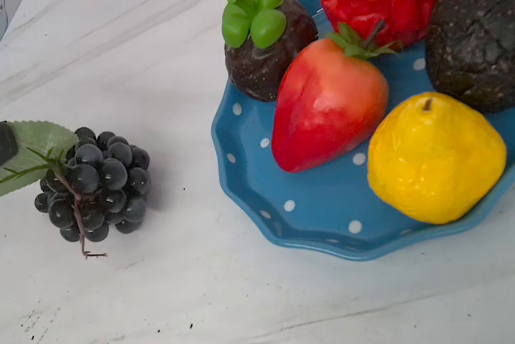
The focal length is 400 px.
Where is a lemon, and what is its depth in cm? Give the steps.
Pixel: (435, 144)
Endpoints: (388, 114), (476, 202)
Apparent span = sqrt((476 - 388)^2 + (202 - 114)^2) = 124 px
Physical span: about 5.4 cm
Distance = focal length * physical span / apparent span = 400 * 5.4 / 124 = 17.4 cm
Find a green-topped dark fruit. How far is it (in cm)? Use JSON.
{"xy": [267, 24], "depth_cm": 23.5}
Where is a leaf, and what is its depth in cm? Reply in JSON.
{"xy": [43, 137], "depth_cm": 22.0}
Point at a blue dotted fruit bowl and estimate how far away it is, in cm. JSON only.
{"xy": [319, 209], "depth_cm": 24.3}
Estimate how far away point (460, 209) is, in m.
0.184
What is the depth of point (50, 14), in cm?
55.2
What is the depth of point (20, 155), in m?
0.214
